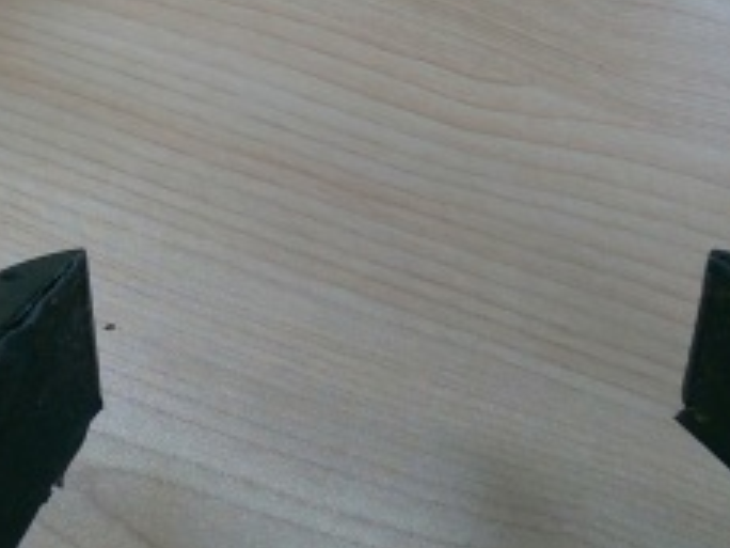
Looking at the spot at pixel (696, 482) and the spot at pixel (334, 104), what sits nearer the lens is the spot at pixel (696, 482).
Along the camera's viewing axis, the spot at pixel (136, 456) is 5 inches out.
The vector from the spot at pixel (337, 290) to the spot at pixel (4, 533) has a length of 3 inches.
